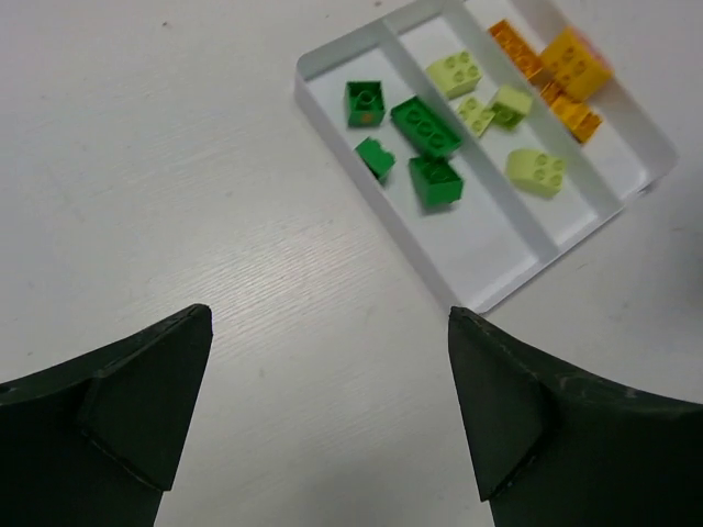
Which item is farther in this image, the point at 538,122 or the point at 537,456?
the point at 538,122

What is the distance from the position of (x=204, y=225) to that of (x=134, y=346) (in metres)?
0.269

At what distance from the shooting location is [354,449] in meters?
0.335

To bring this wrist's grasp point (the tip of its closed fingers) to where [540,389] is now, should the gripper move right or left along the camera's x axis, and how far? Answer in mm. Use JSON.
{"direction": "right", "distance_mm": 42}

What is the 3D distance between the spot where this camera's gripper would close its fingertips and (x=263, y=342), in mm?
208

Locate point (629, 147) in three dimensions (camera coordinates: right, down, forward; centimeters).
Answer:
(28.8, -12.1, 42.8)

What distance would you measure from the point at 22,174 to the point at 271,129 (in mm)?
208

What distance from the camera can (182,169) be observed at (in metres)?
0.368

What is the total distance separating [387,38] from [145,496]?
16.21 inches

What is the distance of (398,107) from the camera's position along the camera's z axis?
392 millimetres

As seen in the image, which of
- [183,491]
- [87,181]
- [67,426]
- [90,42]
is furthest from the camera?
[90,42]

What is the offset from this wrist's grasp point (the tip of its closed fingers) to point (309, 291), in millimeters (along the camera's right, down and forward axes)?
(-23, 3, 209)

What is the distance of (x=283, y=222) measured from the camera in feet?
1.210

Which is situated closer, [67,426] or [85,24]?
[67,426]

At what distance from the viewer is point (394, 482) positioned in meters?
0.333

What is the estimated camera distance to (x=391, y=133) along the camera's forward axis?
0.400 meters

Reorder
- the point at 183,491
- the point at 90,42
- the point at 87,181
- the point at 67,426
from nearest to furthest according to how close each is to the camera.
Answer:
the point at 67,426 → the point at 183,491 → the point at 87,181 → the point at 90,42

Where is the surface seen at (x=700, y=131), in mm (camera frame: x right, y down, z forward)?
(374, -143, 447)

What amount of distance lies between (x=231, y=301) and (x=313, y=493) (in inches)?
6.33

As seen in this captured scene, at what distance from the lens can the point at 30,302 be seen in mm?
328

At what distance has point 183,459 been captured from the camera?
31.8 cm

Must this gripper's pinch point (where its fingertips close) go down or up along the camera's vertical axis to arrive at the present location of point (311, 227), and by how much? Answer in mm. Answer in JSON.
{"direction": "up", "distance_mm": 51}

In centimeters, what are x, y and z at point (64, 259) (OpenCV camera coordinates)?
(-22.1, -0.6, 33.9)

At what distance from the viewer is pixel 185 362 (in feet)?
0.414

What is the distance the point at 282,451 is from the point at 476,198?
27.3 centimetres

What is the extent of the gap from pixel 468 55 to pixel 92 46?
0.344 meters

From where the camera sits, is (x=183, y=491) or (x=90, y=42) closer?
(x=183, y=491)
